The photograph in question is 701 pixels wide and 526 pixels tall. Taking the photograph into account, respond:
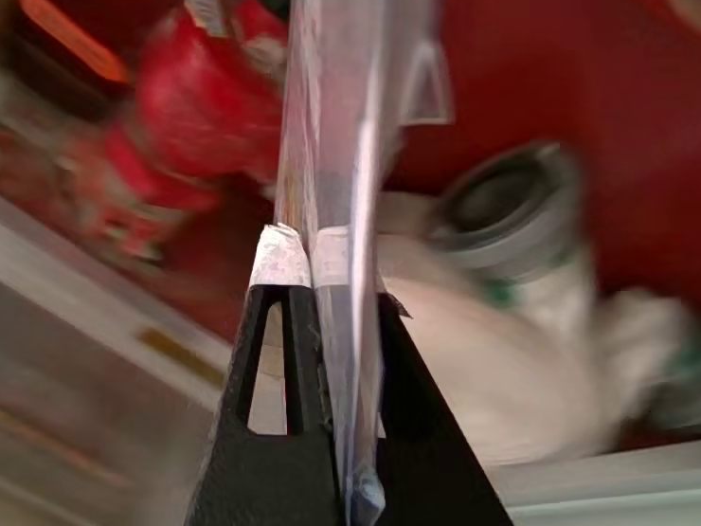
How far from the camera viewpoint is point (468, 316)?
444mm

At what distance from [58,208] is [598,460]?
0.453 meters

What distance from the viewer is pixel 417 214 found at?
45.7cm

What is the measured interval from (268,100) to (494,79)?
6.19 inches

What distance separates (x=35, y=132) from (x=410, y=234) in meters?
0.282

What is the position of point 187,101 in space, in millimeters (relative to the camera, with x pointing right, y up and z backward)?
(-95, 94, -354)

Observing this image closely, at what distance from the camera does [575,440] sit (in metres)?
0.506

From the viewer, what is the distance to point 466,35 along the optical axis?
39.9 cm

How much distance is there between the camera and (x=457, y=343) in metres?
0.465

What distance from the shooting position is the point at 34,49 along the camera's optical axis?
40.4 centimetres

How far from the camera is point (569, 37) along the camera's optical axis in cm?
38.8

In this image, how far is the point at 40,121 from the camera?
1.397 ft

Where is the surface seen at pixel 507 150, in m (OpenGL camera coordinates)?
(0.108, 0.079, -0.454)

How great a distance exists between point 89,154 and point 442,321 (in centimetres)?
28.3

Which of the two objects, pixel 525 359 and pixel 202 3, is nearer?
pixel 202 3

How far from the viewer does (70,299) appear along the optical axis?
18.23 inches

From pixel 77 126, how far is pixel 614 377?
424 millimetres

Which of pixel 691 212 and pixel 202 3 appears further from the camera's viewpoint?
pixel 691 212

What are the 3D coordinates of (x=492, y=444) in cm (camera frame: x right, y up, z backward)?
(11.8, -15.4, -54.5)

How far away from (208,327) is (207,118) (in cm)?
18.2

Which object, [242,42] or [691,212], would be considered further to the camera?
[691,212]
